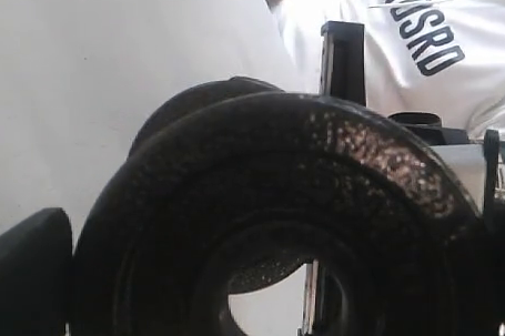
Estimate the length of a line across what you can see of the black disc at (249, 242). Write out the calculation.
Actual size ≈ 7.9 cm
Endpoints: (79, 242), (486, 242)
Apparent size = 486 − 79 = 407 px
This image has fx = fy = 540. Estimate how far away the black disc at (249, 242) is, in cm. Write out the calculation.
Depth = focal length × actual size ÷ apparent size = 540 × 7.9 ÷ 407 = 10.5 cm
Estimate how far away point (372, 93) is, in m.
0.789
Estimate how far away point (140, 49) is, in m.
0.382
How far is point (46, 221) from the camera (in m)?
0.107
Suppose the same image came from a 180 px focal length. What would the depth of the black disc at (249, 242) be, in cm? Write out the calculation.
Depth = focal length × actual size ÷ apparent size = 180 × 7.9 ÷ 407 = 3.5 cm
